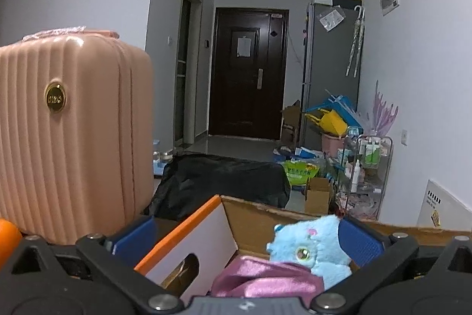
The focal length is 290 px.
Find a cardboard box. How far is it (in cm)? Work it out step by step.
Position in the image: (318, 194)
Opposite edges: (305, 194), (331, 197)
Size in the image = √((331 − 305)² + (197 − 194)²) = 26 px
Physical size ≈ 17.6 cm
Distance = focal length × physical size / size in the image = 290 × 17.6 / 26 = 196.3 cm
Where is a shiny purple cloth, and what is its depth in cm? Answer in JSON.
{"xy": [248, 277], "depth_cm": 15.3}
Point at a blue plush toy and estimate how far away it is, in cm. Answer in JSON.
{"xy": [310, 244], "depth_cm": 23.7}
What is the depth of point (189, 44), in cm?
373.2
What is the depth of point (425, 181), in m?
1.202
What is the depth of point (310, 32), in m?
2.571
